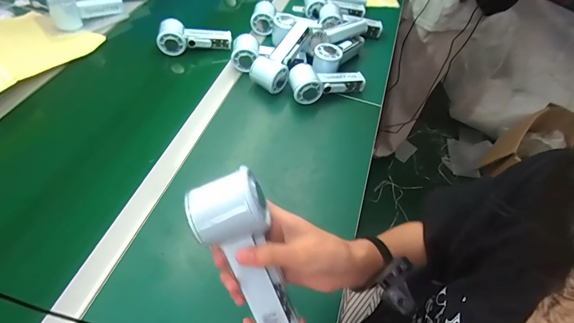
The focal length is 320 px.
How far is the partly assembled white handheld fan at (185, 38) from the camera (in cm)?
69.0
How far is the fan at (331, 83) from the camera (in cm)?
62.4
